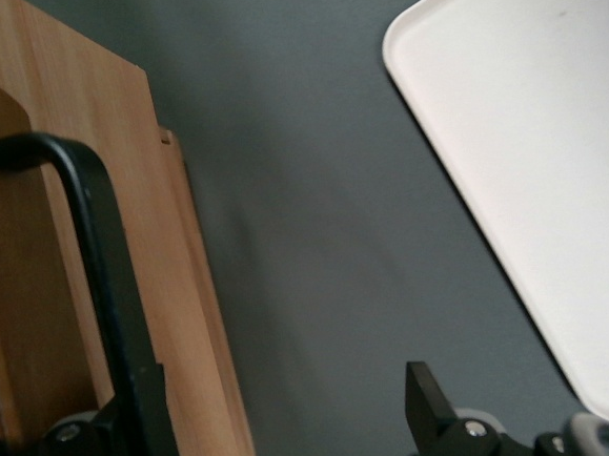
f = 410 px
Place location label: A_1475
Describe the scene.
A wooden object with a light brown grain is on the left, and a white, flat item with a rounded corner is on the right. Between them is a plain grey surface. Black parts with screws show at the bottom, and a curved black bar rises in front of the wood.
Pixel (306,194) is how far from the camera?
approximately 37.1cm
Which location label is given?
A_1475
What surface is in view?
It is a plain, dark grey surface.
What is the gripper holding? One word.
Nothing
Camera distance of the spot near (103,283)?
approximately 11.3cm
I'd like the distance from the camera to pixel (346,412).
approximately 37.2cm
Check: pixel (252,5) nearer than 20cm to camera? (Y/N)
N
